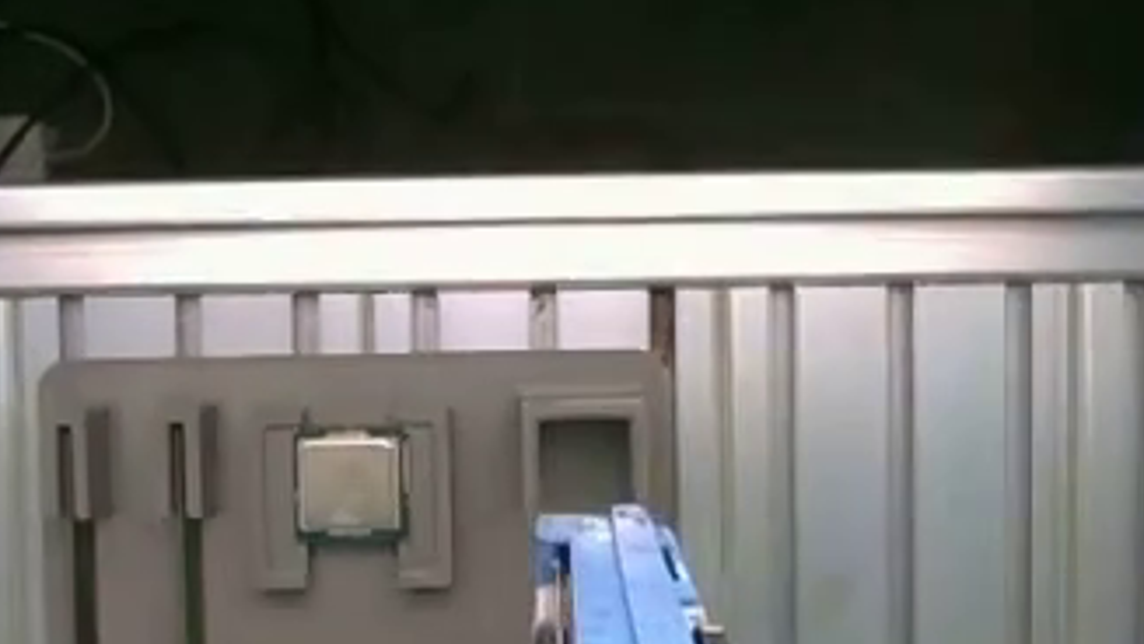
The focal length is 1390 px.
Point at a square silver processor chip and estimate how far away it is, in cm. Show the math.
Position in the image: (344, 467)
Edge pixels: (349, 432), (349, 540)
Size in pixels = 540 - 432 = 108 px
True size: about 3.5 cm
Distance from the camera = focal length * true size / size in pixels = 1390 * 3.5 / 108 = 45.0 cm
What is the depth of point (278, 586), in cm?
44.9
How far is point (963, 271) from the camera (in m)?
0.463
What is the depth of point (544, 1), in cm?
129.1
